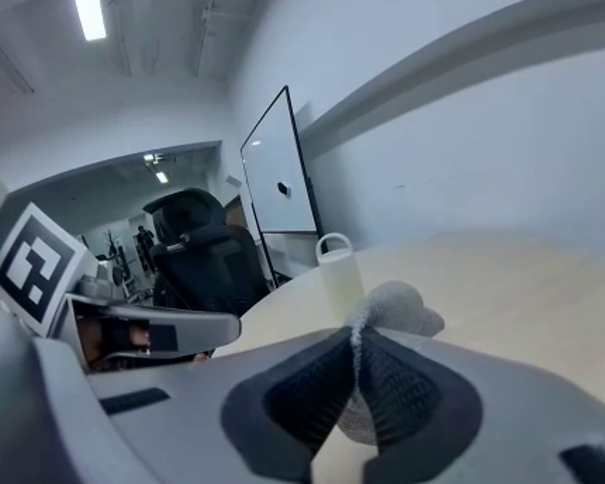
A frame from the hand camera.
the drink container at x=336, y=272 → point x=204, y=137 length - 3.253 metres.
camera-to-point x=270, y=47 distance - 1.378 metres.
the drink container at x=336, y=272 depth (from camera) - 0.318 metres.
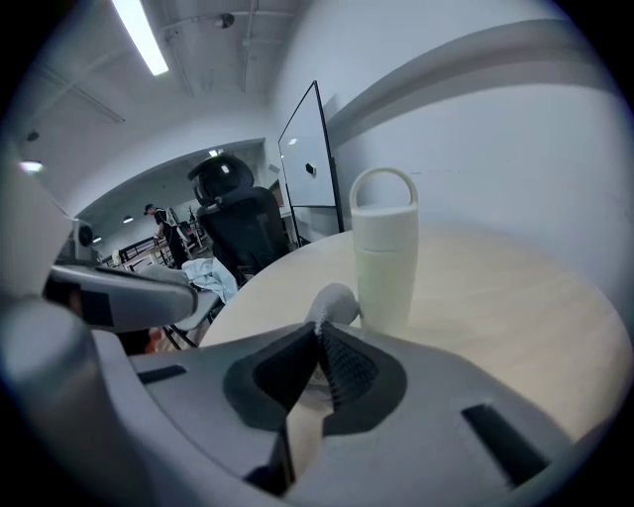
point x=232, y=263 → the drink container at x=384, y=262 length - 0.843 metres.
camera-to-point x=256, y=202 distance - 0.477 metres.
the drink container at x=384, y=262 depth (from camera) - 0.116 metres.
